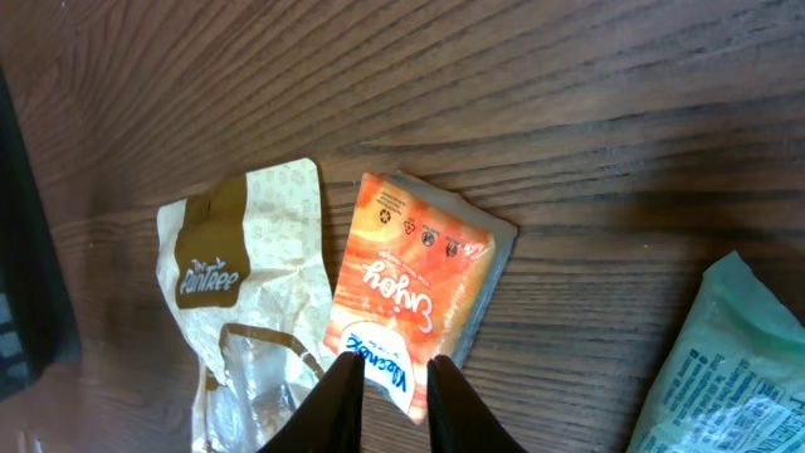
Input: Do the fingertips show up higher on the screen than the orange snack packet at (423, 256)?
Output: No.
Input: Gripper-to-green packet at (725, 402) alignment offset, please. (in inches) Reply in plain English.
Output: Move the gripper 2.9 inches to the right and 0.2 inches down.
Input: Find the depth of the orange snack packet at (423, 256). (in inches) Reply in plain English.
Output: Roughly 4.9 inches.
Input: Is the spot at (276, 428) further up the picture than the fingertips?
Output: No.
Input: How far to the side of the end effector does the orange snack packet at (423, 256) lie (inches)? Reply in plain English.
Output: Probably 0.3 inches to the right.
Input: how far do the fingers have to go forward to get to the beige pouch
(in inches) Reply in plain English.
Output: Approx. 3.5 inches.
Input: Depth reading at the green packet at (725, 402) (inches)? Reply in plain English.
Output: Its depth is about 3.6 inches.
